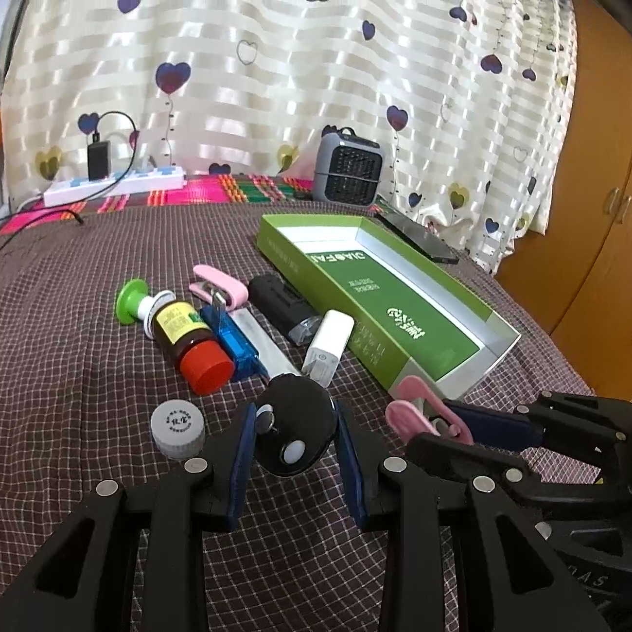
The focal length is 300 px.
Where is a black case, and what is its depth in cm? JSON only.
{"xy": [283, 302], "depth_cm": 21.7}
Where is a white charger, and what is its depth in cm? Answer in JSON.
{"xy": [329, 348], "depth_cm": 17.3}
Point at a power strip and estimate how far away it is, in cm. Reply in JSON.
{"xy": [121, 188], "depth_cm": 39.5}
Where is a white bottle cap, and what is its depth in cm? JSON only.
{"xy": [178, 428], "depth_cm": 13.0}
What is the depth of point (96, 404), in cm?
14.6
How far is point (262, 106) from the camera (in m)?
0.457
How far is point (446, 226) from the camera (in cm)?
76.7
